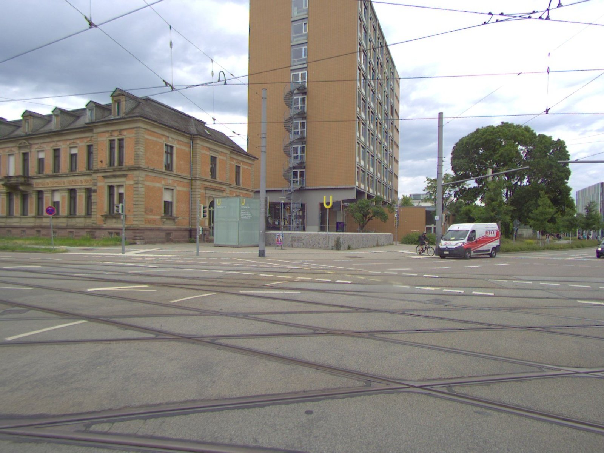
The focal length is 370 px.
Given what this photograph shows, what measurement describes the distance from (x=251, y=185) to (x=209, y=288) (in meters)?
51.6

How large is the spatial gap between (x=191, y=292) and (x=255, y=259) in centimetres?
1062

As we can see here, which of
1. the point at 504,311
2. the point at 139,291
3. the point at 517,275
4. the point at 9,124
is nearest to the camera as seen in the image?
the point at 504,311

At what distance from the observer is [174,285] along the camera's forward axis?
9278 millimetres

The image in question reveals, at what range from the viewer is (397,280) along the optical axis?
1116 cm

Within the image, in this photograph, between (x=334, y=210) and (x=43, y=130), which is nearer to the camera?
(x=43, y=130)

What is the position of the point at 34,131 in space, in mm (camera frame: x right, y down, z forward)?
(-28077, -9497, 38283)

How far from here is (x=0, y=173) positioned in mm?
39194

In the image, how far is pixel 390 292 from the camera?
347 inches

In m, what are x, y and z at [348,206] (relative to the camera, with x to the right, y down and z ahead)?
(6.24, -2.60, 50.69)

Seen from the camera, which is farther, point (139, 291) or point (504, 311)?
point (139, 291)

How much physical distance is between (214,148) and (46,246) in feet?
68.6

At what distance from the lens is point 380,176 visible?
2983 inches

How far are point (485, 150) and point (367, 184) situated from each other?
20259 millimetres

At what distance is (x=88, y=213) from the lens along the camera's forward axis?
117 feet

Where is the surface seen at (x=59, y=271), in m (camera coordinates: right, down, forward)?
(-7.91, 1.41, 11.92)

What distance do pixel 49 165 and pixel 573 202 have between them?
63.2 metres

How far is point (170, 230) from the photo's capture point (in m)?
36.2

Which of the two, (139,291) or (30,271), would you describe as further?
(30,271)

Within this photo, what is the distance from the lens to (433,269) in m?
14.3

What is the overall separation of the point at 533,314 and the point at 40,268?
47.7ft

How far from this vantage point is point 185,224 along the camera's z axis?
3835cm

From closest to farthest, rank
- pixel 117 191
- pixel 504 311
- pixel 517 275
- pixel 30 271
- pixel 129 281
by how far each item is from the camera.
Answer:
pixel 504 311
pixel 129 281
pixel 30 271
pixel 517 275
pixel 117 191
